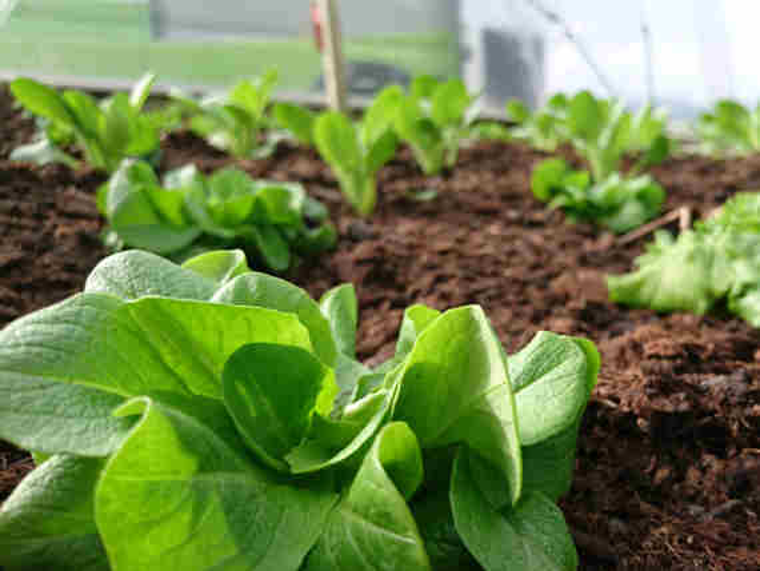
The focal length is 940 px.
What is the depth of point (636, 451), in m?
0.428
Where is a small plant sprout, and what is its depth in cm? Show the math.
Pixel: (214, 215)
Opposite edges: (99, 202), (334, 228)
Size in pixels = sqrt((334 - 99)**2 + (228 - 202)**2) = 236 px
Physical size ~ 15.5 cm
Depth = focal length * physical size / size in pixels = 940 * 15.5 / 236 = 61.7 cm
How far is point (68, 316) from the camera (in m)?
0.337
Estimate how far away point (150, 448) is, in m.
0.310
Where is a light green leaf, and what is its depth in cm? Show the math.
Pixel: (462, 391)
Opposite edges: (434, 322), (512, 502)
Size in pixels = sqrt((512 - 434)**2 + (502 - 322)**2) = 196 px
Physical size ~ 7.2 cm
Depth = focal length * physical size / size in pixels = 940 * 7.2 / 196 = 34.5 cm
